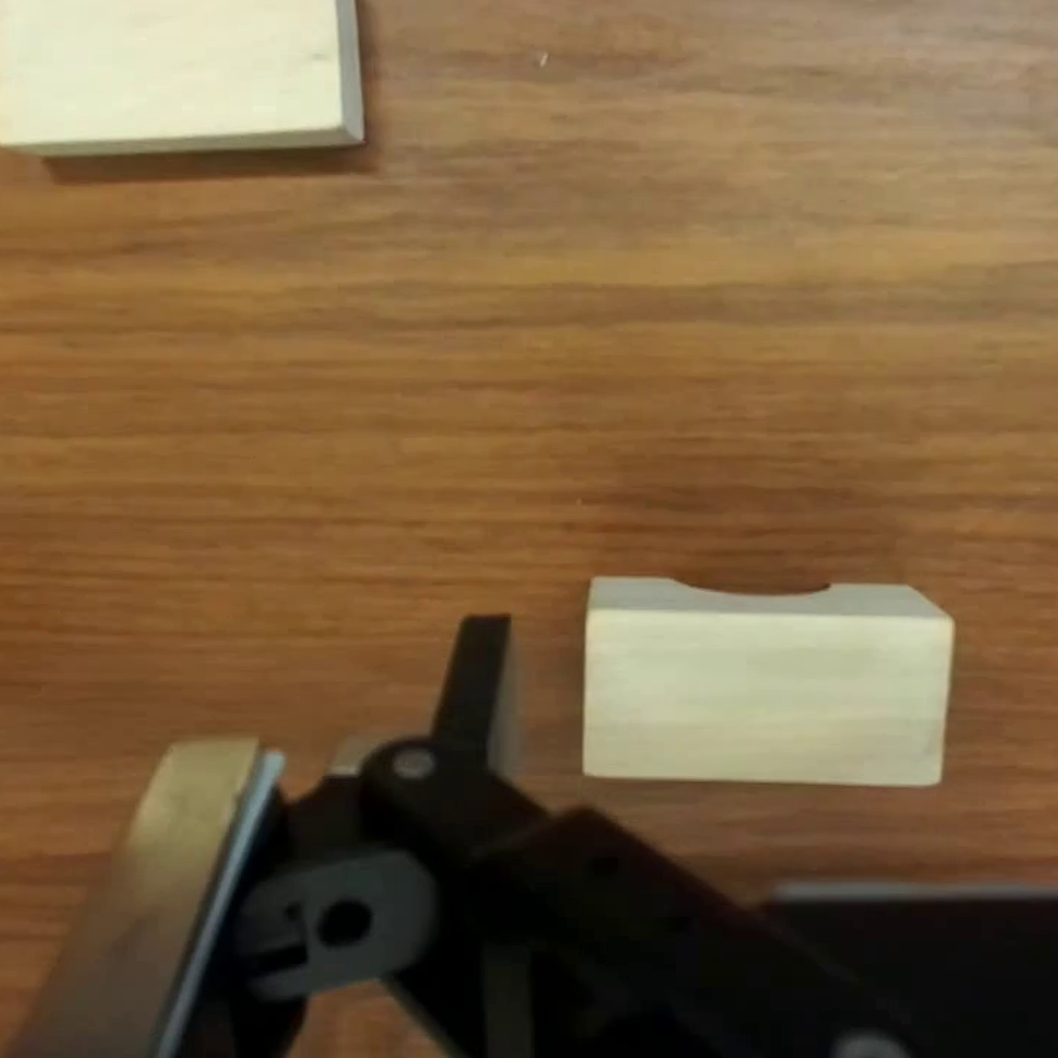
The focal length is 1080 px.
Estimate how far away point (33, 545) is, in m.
0.213
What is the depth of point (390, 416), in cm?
20.7
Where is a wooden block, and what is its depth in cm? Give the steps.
Location: (769, 697)
Endpoints: (584, 676), (949, 688)
Span in pixels = sqrt((949 - 584)**2 + (688 - 676)**2) = 365 px
Real span ~ 5.9 cm
Distance = focal length * real span / span in pixels = 1080 * 5.9 / 365 = 17.5 cm
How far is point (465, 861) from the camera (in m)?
0.095
